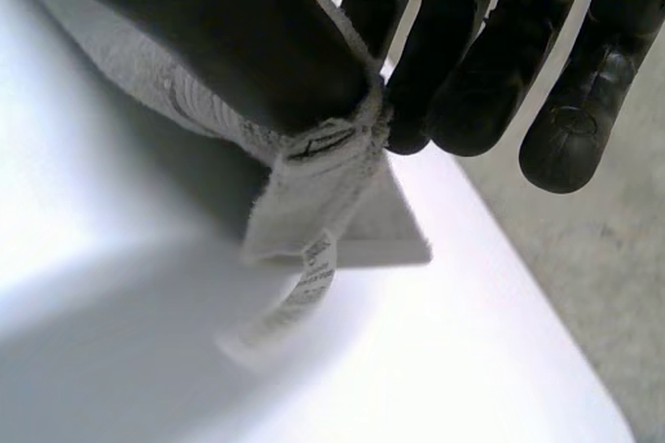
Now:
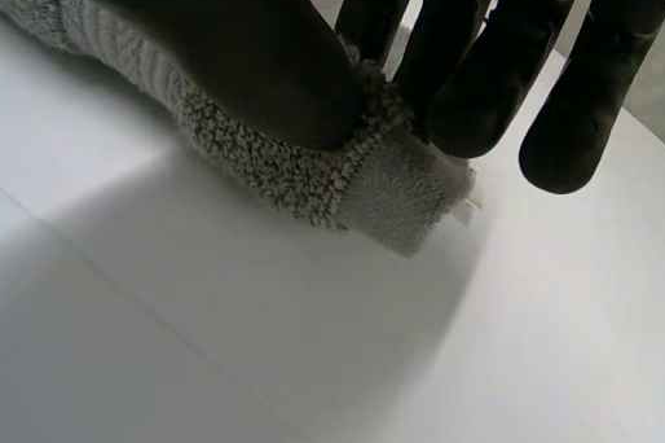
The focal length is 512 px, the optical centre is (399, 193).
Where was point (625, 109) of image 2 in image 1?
[597, 374]
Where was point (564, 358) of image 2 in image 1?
out of view
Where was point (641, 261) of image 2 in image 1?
out of view
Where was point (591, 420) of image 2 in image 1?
out of view
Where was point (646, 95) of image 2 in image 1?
[618, 369]
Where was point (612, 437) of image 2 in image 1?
out of view
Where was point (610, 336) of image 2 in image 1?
out of view
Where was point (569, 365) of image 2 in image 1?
out of view
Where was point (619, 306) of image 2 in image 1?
out of view
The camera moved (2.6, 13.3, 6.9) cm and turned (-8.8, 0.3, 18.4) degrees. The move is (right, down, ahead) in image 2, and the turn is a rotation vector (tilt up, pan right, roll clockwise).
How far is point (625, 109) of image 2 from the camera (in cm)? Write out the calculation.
Same point in image 1: (597, 374)
Lens distortion: small
Corrected for the turn = (597, 374) rotated by (8.8, -0.3, -18.4) degrees = (621, 223)
Parallax in y = 223 − 109 = 114 px
Pixels from centre = 223 − 193 = 30 px
Depth = (focal length × move down − pixels from centre × move ahead) / parallax = (512 × 13.3 − 30 × 6.9) / 114 = (6809.6 − 207) / 114 = 6602.6 / 114 = 57.9 cm
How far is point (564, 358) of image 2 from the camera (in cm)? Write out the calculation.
Same point in image 1: out of view, so can't triangulate
Estimated depth ≈ 23.9 cm
